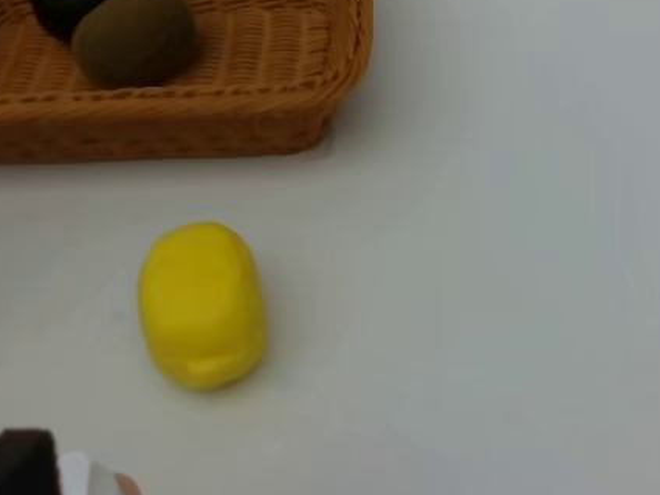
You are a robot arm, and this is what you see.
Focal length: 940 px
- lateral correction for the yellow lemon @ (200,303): Left
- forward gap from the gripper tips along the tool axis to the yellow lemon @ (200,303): 26.9 centimeters
